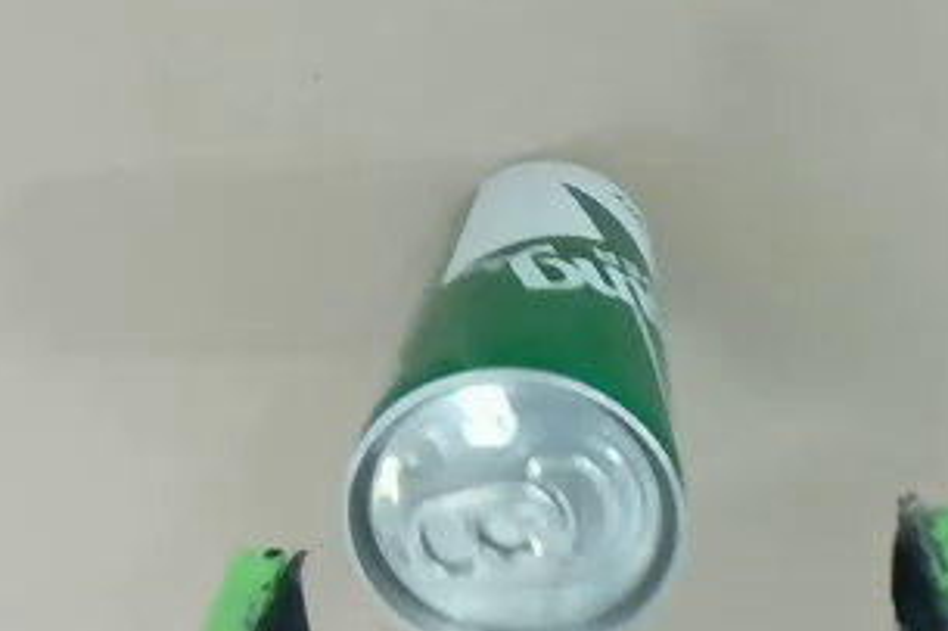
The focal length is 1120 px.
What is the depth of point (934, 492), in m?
0.32
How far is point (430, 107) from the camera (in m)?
0.28
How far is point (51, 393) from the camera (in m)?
0.30
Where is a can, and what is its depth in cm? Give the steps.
Pixel: (523, 424)
Opposite edges: (377, 410), (669, 410)
Span in pixels = 669 - 377 = 292 px
Physical span: about 4.4 cm
Distance = focal length * physical span / span in pixels = 1120 * 4.4 / 292 = 16.9 cm
